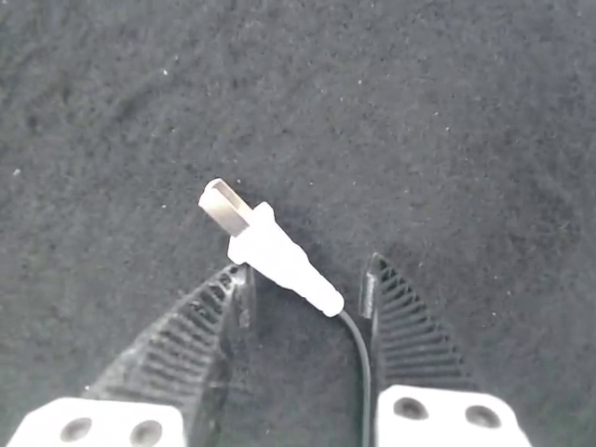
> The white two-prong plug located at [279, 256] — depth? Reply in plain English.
The distance between the lens and the white two-prong plug located at [279, 256] is 0.115 metres.
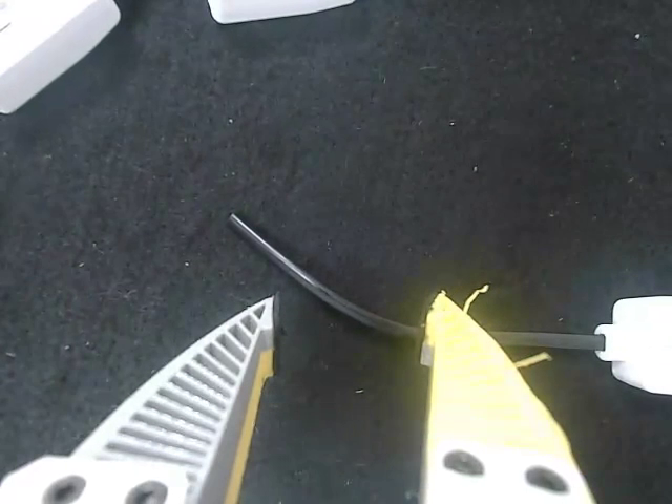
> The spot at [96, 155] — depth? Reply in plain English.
The distance between the lens and the spot at [96, 155] is 0.157 metres.
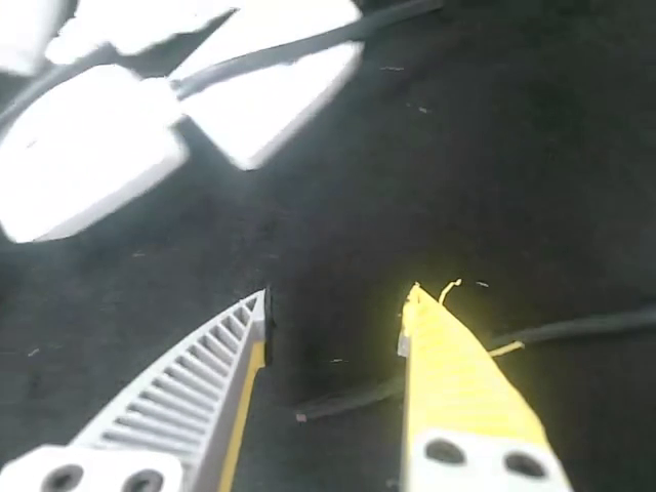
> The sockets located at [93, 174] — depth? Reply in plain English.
The distance between the lens and the sockets located at [93, 174] is 0.125 metres.
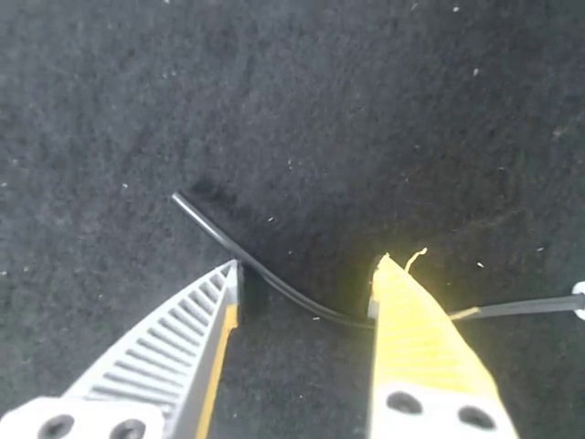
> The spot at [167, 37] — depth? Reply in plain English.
The distance between the lens and the spot at [167, 37] is 0.111 metres.
